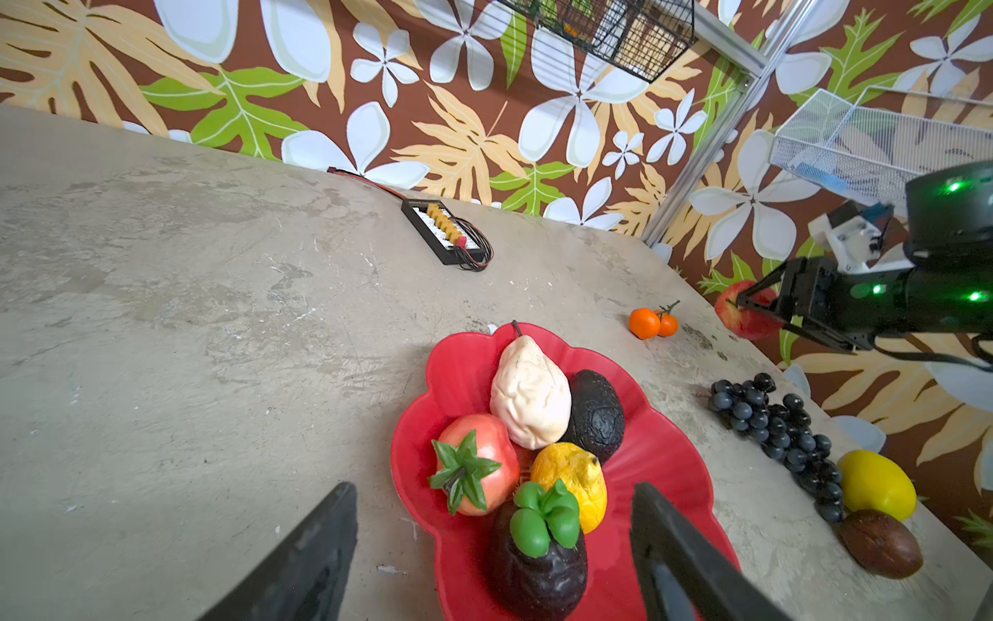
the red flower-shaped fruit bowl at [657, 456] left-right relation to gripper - right
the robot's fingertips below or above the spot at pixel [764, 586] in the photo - above
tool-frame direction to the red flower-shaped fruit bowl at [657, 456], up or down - down
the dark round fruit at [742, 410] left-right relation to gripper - right
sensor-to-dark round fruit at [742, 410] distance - 40 centimeters
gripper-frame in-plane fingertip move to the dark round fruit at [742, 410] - right by 29 centimeters, down by 19 centimeters
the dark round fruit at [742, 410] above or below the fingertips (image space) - above
